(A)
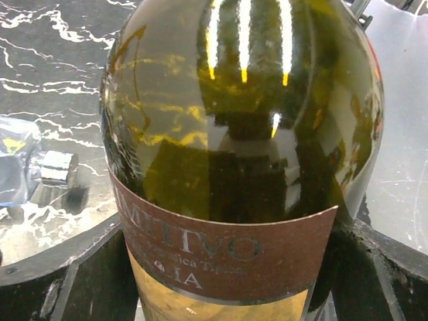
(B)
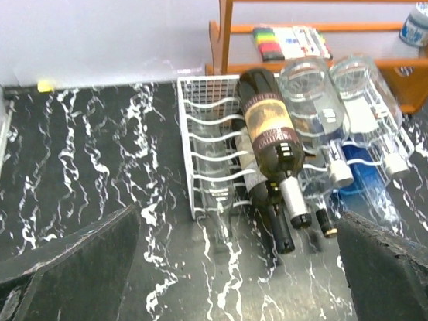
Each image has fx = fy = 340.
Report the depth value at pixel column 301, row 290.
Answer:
Depth: 53 cm.
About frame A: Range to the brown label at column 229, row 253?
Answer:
Somewhere near 8 cm.
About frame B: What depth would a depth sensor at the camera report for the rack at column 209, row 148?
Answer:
Depth: 66 cm.
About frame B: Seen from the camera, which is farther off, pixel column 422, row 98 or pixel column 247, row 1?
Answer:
Pixel column 422, row 98 lies farther out.
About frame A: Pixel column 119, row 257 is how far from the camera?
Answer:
Maybe 11 cm.
